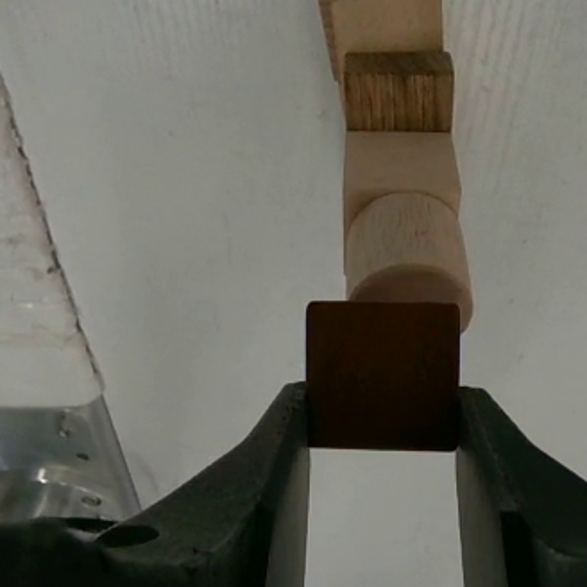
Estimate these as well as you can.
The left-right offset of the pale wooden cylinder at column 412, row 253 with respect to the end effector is 0.5 cm right.
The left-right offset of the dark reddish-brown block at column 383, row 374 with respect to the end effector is 0.1 cm left.
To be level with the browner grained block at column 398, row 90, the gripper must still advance 8.2 cm.
